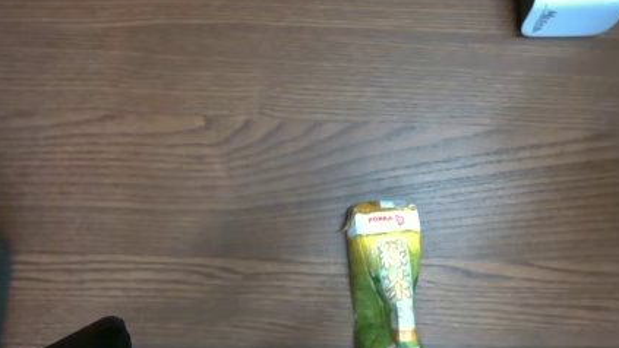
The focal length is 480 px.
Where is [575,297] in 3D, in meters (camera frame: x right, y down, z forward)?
(0.234, 0.109, 0.389)

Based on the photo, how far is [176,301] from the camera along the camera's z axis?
41.1 cm

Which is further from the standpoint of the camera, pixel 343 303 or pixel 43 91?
pixel 43 91

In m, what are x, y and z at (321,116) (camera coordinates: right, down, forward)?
(0.012, -0.051, 0.427)

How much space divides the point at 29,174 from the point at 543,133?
0.45 meters

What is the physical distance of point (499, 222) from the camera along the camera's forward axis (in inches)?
15.88

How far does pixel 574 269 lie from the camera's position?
0.39 meters

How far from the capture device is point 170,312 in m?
0.41

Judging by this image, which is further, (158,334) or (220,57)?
(220,57)

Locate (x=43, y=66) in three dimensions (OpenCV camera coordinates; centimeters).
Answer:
(-23.1, -9.4, 44.9)

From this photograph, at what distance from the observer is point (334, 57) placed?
0.43m

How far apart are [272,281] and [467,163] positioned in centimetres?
19.9

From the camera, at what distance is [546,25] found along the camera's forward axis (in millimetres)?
405

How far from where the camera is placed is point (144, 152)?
431mm

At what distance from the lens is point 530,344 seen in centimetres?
38.6

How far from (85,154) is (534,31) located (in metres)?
0.41

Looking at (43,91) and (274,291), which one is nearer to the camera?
(274,291)

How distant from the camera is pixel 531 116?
41.6cm

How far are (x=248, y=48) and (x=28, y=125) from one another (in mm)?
198

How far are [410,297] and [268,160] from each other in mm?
169

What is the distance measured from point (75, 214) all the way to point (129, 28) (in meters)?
0.17
